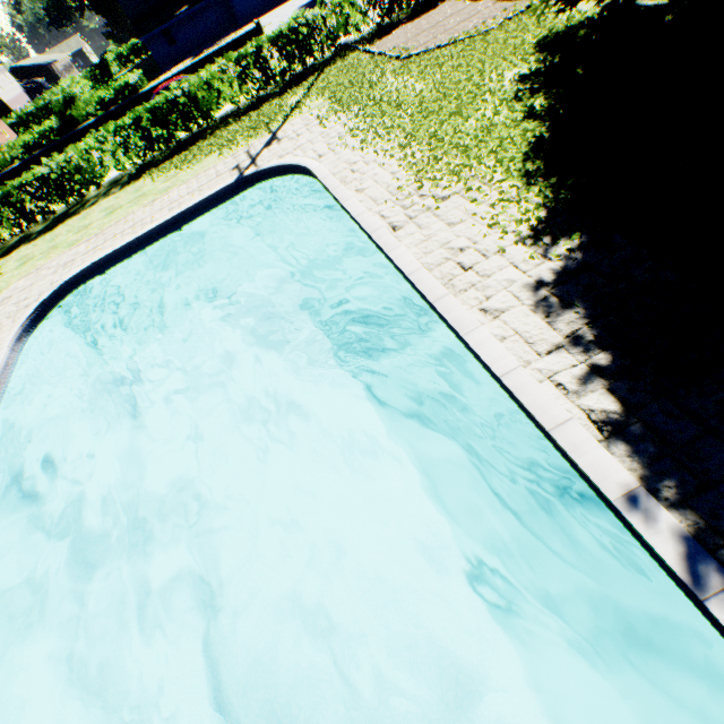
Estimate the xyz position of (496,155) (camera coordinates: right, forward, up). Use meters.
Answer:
(2.72, 7.34, 4.18)

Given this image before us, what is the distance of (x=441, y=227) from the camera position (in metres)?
6.57

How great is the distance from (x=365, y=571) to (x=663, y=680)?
12.5 feet

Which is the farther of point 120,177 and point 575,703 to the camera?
point 120,177

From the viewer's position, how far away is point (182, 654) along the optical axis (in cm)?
615

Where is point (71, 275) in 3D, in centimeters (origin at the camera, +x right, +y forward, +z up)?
(-924, 1153, 276)

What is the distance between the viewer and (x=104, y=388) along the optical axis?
41.2ft

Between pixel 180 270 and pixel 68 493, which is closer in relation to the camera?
pixel 68 493

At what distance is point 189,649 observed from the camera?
6160 millimetres

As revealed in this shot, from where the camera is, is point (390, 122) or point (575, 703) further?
point (390, 122)

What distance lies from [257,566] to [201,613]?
121cm

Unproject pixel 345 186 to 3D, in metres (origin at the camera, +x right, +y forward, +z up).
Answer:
(-0.40, 8.80, 4.28)

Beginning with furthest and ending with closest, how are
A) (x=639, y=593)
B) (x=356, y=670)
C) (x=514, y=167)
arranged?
1. (x=514, y=167)
2. (x=356, y=670)
3. (x=639, y=593)

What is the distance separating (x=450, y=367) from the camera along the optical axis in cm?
697

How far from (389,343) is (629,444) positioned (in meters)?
5.85

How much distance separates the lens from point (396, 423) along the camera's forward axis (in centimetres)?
745

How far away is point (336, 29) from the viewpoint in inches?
627

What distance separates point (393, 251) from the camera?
259 inches

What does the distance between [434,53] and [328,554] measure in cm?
1502

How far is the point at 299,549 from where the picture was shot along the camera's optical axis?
6.55 metres

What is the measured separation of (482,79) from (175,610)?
1406 cm

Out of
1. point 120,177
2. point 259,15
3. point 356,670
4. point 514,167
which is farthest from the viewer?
point 259,15

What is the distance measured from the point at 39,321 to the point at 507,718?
47.7ft
